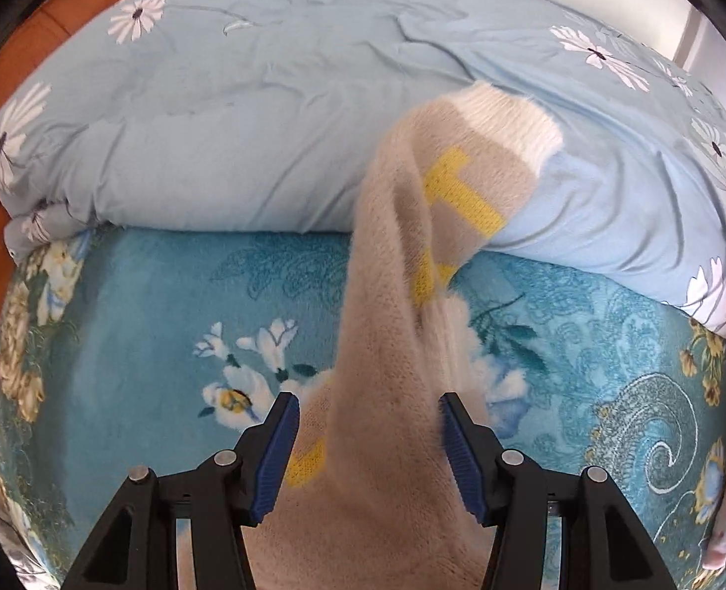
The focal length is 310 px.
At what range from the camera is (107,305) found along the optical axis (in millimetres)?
242

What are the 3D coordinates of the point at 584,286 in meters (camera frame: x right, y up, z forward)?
(0.166, 0.010, 0.186)

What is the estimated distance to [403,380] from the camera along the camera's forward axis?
0.369 feet

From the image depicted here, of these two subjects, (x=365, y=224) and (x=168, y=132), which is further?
(x=168, y=132)

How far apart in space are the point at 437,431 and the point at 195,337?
0.631 ft

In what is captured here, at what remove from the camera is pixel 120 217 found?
244 millimetres

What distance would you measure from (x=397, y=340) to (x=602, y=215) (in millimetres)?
179

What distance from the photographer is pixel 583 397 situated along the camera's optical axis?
16.0 cm

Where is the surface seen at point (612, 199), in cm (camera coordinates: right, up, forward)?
(18.2, 7.6, 16.1)

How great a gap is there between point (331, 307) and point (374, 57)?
0.289 metres

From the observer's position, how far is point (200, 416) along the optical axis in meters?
0.189

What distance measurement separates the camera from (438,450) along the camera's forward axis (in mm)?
104

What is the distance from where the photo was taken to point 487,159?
0.535ft

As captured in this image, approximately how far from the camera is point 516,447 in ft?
0.518

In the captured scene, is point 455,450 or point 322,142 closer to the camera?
point 455,450

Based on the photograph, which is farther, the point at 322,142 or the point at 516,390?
the point at 322,142

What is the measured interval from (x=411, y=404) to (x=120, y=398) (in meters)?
0.263

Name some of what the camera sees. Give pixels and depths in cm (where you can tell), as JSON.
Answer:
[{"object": "pale blue quilt", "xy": [248, 127], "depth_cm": 22.5}, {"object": "orange-brown floor", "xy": [24, 63]}, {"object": "bed", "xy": [134, 297], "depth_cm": 23.7}]
